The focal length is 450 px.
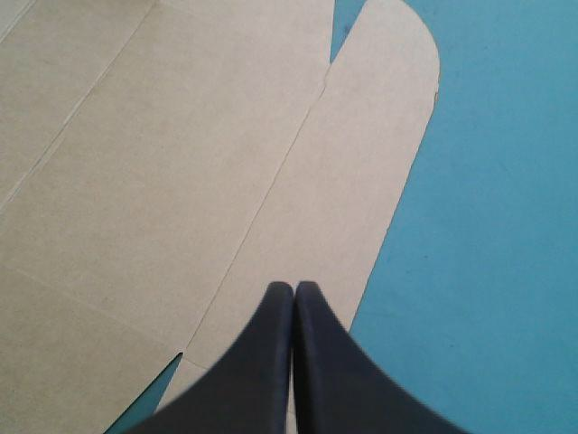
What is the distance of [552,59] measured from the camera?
423mm

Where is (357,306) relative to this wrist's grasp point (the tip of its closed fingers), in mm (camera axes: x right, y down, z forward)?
(49, 49, 205)

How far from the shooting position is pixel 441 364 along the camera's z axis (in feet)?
1.03

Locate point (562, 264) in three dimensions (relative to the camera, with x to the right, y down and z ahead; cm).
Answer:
(21.0, 5.2, 34.5)

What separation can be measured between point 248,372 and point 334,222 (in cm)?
27.9

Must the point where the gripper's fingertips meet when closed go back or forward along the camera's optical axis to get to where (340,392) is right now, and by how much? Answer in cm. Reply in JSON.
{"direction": "back", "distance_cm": 5.2}

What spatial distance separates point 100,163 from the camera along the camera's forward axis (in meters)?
0.37

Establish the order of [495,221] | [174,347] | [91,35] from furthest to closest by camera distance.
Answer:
[91,35] → [495,221] → [174,347]

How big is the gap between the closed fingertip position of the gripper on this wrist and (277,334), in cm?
3.2

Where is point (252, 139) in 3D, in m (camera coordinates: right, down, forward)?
(-0.030, -0.048, 0.381)

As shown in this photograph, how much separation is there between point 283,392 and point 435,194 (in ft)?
1.05

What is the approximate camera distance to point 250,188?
36.3 centimetres

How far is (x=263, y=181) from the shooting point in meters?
0.37

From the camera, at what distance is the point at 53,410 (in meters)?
0.29

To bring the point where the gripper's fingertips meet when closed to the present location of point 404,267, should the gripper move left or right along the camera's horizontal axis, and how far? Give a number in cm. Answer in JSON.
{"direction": "right", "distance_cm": 8.7}

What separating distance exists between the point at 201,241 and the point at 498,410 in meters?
0.24

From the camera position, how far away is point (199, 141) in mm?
378

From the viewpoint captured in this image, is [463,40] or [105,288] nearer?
[105,288]

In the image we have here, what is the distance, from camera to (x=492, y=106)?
1.316ft

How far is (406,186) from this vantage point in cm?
36.7

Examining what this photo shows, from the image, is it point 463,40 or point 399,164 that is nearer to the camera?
point 399,164

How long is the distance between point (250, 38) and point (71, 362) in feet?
1.01

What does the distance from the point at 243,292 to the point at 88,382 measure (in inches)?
4.62

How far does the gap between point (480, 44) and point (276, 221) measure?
0.26 metres

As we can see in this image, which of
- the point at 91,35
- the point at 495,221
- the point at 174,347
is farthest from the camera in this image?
the point at 91,35

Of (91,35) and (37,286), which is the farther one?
(91,35)

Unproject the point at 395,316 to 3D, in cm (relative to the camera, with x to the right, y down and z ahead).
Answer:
(7.8, 8.7, 32.6)
